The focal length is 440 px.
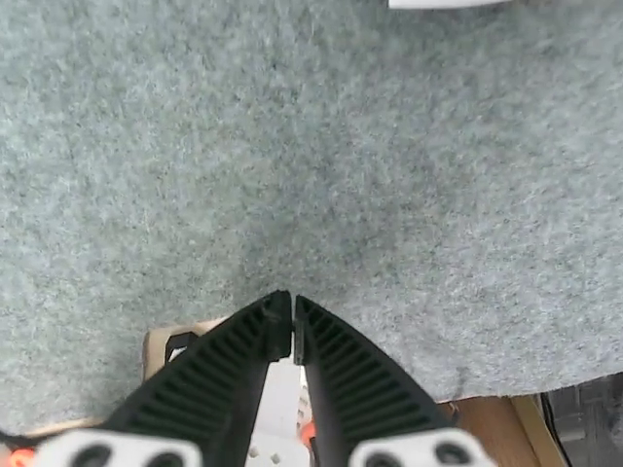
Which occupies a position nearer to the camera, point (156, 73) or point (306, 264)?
point (156, 73)

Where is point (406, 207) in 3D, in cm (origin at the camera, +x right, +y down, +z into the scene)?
(3.8, -1.2, 19.7)

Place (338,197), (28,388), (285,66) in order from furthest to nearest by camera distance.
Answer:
(28,388), (338,197), (285,66)

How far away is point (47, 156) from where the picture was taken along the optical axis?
194 mm

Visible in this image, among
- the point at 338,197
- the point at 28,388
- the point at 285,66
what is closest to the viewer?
the point at 285,66

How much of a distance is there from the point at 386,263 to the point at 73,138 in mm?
151

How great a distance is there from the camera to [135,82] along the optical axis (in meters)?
0.18

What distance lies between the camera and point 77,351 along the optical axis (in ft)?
0.81

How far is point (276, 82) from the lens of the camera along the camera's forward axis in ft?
0.57

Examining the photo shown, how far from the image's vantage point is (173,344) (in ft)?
0.78

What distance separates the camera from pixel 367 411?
88 millimetres

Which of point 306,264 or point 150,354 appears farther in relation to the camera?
point 150,354

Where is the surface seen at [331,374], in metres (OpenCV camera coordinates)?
(0.002, 0.032, 0.100)

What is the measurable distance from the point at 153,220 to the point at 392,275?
0.12 metres

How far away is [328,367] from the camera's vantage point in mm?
103

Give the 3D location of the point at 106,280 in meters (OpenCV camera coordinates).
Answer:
(-0.109, 0.024, 0.224)

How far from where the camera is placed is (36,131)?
189 mm

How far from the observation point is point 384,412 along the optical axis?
0.09 metres

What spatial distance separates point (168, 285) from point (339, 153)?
10.9 cm

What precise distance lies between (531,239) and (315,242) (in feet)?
0.33

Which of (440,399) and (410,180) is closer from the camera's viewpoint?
(410,180)

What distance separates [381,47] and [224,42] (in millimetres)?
60

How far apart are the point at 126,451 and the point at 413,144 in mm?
152
